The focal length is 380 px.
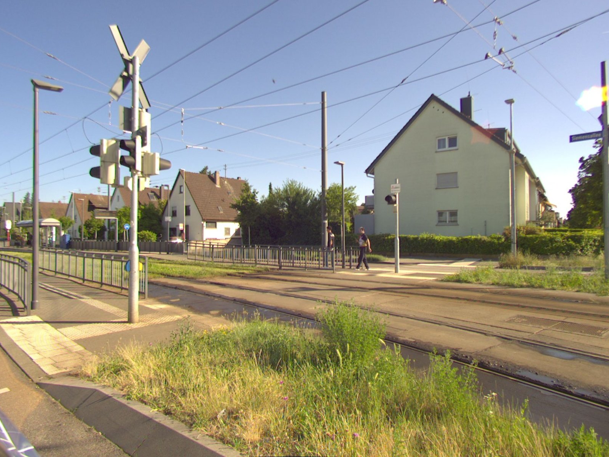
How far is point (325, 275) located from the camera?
13.9 meters

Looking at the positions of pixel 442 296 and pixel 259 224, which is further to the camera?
pixel 259 224

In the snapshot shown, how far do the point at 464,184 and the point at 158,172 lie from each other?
26.0 metres

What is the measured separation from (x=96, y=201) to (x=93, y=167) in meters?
79.3

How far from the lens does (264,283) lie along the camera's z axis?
11.6m

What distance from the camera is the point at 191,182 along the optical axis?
50.4m

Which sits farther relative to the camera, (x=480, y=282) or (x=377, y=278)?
(x=377, y=278)

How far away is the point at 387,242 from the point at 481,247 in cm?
589

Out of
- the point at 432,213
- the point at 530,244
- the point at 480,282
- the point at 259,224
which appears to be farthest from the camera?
the point at 259,224

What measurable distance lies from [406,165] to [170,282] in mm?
23310

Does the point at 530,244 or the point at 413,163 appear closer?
the point at 530,244

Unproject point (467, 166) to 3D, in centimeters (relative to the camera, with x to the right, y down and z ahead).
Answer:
(1192, -445, 2810)

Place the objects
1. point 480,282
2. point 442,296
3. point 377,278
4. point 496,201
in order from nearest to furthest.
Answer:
point 442,296
point 480,282
point 377,278
point 496,201

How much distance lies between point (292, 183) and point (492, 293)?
82.1 ft

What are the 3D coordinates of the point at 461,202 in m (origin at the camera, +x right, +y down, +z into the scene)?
(11.58, -1.85, 28.24)

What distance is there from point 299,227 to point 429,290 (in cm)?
2113

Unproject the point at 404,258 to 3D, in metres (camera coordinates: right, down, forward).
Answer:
(6.33, 1.87, 24.34)

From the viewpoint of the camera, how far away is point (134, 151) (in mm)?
6202

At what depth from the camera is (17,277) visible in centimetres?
840

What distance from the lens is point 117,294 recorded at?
9.50m

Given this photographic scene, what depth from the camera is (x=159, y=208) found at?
5711 cm

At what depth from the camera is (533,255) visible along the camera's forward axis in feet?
69.1

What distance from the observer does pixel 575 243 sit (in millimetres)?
20741
